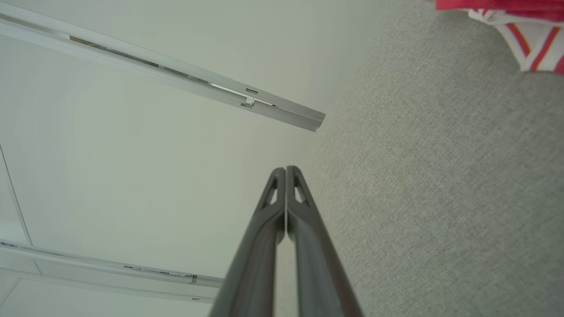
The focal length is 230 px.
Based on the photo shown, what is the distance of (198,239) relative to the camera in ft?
3.54

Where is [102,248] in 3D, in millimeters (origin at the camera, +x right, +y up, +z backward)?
(-845, -424, -1058)

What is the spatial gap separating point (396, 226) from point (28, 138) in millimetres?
1105

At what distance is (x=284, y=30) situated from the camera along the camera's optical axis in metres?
0.61

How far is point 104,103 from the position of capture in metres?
0.70

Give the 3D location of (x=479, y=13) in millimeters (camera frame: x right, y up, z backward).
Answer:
(139, 102, -158)

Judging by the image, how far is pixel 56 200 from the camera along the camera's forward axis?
0.88m

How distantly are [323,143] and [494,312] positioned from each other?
0.903 feet

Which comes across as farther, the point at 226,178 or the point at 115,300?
the point at 115,300

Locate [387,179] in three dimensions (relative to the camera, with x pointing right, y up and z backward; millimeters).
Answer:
(95, -19, -211)

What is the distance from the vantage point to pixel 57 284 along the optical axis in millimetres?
990

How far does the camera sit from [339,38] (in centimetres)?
62.4

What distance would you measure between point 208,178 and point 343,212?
71.6cm

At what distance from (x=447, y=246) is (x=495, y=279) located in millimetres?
30

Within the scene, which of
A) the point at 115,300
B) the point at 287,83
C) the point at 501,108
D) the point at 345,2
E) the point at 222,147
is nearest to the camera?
the point at 501,108

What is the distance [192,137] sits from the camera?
78.4 cm

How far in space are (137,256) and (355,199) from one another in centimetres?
126.8

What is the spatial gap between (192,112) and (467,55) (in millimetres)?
710

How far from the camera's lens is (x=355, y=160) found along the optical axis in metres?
0.27

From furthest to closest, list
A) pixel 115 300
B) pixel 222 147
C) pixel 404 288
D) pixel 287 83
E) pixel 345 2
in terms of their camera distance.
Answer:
1. pixel 115 300
2. pixel 222 147
3. pixel 287 83
4. pixel 345 2
5. pixel 404 288

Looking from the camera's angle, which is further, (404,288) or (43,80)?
(43,80)

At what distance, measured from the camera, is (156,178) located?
87.0cm

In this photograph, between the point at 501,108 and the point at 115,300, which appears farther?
the point at 115,300
